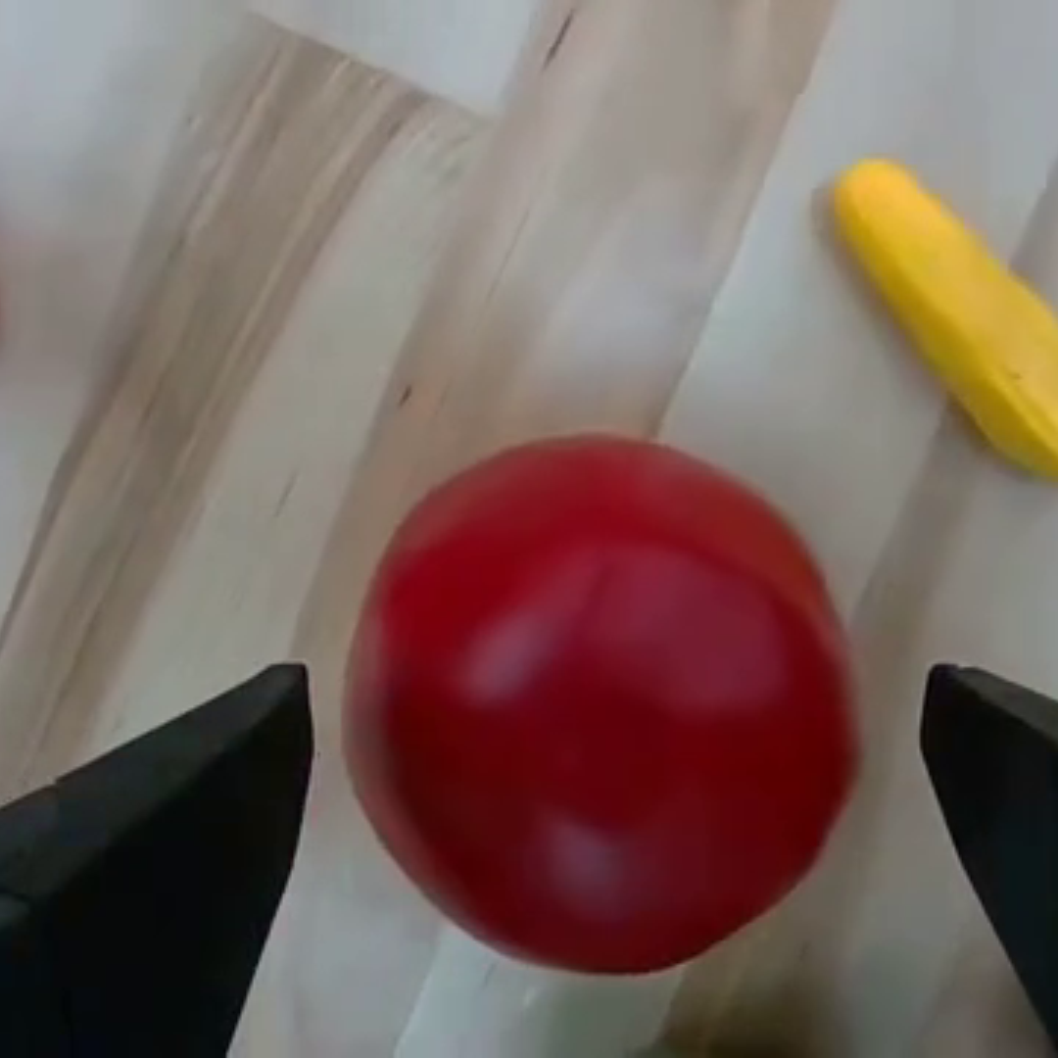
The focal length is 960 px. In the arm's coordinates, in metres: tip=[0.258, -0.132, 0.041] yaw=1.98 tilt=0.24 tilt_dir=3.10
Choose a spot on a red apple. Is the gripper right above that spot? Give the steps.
Red apple: pixel (601, 700)
Spot straight below the gripper: (625, 703)
Gap right in the picture ≈ -0.002 m
Gap up in the picture ≈ 0.002 m
Picture right, in the arm's axes = (cos(yaw), sin(yaw)) = (cos(1.98), sin(1.98)) = (-0.398, 0.917)
Picture up, in the arm's axes = (-sin(yaw), cos(yaw)) = (-0.917, -0.398)
Move = gap right × picture right + gap up × picture up = -0.002 × (-0.398, 0.917) + 0.002 × (-0.917, -0.398) = (-0.001, -0.003) m
Target = tip + move = (0.258, -0.132) + (-0.001, -0.003) = (0.257, -0.135) m
Distance to move = √((-0.001)² + (-0.003)²) = 0.003 m
Lined up (within 0.02 m)? 0.003 < 0.02, so yes
